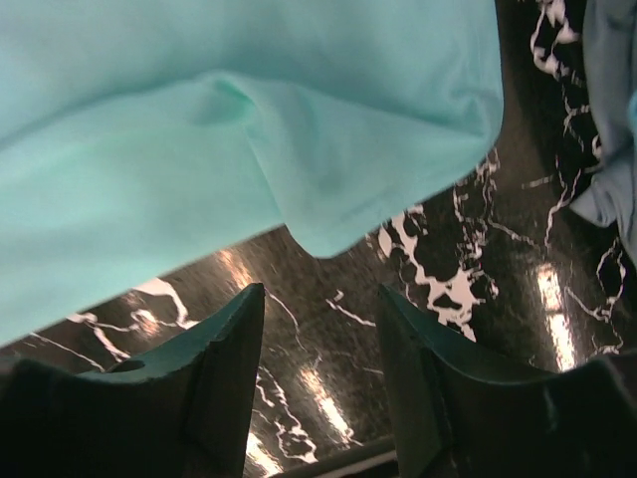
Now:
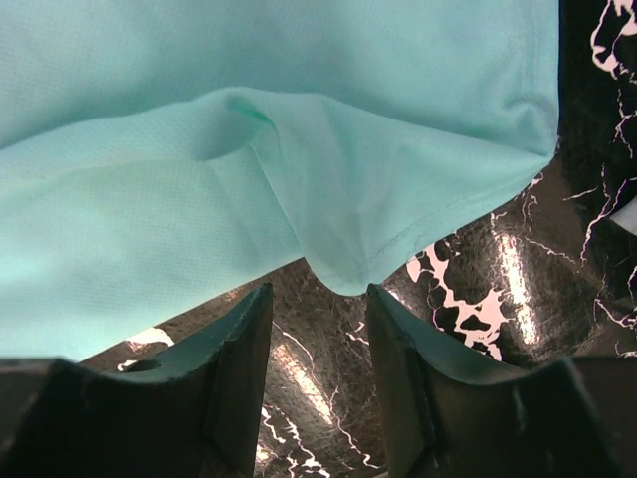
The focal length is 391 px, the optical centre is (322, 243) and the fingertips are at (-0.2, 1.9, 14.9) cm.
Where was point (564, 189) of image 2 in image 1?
[522, 177]
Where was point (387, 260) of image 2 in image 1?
[353, 226]
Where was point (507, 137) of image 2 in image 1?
[454, 123]
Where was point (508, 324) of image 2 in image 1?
[479, 305]
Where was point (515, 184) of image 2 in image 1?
[461, 163]
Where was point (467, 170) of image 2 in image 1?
[421, 150]
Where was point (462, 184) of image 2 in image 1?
[414, 160]
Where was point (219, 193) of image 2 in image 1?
[215, 163]
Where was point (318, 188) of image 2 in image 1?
[290, 158]
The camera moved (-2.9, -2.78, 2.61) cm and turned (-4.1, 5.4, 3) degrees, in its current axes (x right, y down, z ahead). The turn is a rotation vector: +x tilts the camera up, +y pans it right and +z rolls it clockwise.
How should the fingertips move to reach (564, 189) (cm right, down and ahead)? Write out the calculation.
Match in image 1: (522, 177)
Lens distortion: small
Corrected for the turn = (522, 177) rotated by (4.1, -5.4, -3) degrees = (476, 142)
Disparity in x = 476 - 564 = -88 px
Pixels from centre = 476 - 322 = 154 px
Depth = (focal length × move right - pixels from centre × move ahead) / disparity = (391 × (-2.9) - 154 × 2.61) / (-88) = (-1133.9 - 401.94) / (-88) = -1535.84 / (-88) = 17.5 cm
Right of the camera = (x - centre x) × depth / focal length = (564 - 322) × 17.5 / 391 = 10.8 cm
Down from the camera = (y - centre y) × depth / focal length = (189 - 243) × 17.5 / 391 = -2.4 cm
Offset = (right, down, depth) - fingertips = (10.8, -2.4, 17.5) - (-0.2, 1.9, 14.9) = (11.0, -4.3, 2.6) cm
Between the fingers? no
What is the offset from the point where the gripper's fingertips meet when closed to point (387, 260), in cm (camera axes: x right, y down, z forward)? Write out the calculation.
Match in image 1: (353, 226)
Lens distortion: small
Corrected for the turn = (353, 226) rotated by (4.1, -5.4, -3) degrees = (314, 197)
Disparity in x = 314 - 387 = -73 px
Pixels from centre = 314 - 322 = -8 px
Depth = (focal length × move right - pixels from centre × move ahead) / disparity = (391 × (-2.9) - (-8) × 2.61) / (-73) = (-1133.9 - (-20.88)) / (-73) = -1113.02 / (-73) = 15.2 cm
Right of the camera = (x - centre x) × depth / focal length = (387 - 322) × 15.2 / 391 = 2.5 cm
Down from the camera = (y - centre y) × depth / focal length = (260 - 243) × 15.2 / 391 = 0.7 cm
Offset = (right, down, depth) - fingertips = (2.5, 0.7, 15.2) - (-0.2, 1.9, 14.9) = (2.7, -1.2, 0.3) cm
Between the fingers? maybe
